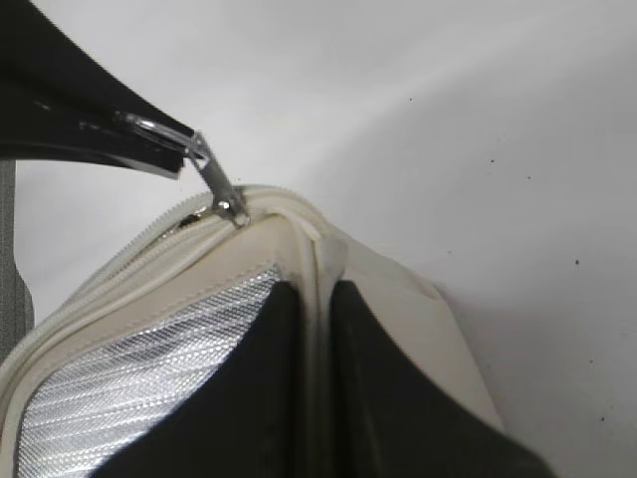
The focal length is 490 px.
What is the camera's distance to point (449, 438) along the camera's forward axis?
2.42 inches

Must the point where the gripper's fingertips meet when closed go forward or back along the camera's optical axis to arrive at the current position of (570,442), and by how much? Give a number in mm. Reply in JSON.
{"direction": "forward", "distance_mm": 70}

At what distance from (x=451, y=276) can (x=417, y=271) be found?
0.65 inches

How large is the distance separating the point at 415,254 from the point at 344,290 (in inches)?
5.51

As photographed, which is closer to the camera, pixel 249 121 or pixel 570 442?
pixel 570 442

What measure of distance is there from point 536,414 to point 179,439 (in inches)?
7.09

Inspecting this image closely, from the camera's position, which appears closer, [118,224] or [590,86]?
[590,86]

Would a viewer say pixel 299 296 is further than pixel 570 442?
No

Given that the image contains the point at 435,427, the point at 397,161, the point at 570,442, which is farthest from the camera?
the point at 397,161

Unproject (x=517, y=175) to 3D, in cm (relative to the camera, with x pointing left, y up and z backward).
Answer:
(-9.4, 2.2, -23.6)

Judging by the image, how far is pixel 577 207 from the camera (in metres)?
0.22

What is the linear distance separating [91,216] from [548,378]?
307 millimetres

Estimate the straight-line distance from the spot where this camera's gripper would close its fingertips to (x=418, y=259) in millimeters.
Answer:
131

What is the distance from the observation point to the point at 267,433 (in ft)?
0.21

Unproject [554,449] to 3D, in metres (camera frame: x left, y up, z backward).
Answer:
(-0.092, -0.090, -0.193)

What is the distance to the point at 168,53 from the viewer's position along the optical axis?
1.263 feet

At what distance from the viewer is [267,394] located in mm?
74

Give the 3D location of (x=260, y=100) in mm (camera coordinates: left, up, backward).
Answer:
(40, 81, -326)

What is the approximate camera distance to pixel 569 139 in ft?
0.76

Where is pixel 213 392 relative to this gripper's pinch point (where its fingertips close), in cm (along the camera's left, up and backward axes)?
(1.5, -0.1, 4.7)

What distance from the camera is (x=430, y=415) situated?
67 mm

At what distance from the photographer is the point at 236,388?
7.5 centimetres

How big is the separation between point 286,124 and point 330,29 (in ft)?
0.24

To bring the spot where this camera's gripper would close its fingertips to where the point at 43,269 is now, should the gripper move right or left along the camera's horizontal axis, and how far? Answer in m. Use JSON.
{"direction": "left", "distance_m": 0.198}

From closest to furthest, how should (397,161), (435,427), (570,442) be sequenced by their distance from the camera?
(435,427) < (570,442) < (397,161)

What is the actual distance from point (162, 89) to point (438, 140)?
0.726 ft

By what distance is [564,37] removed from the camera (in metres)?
0.25
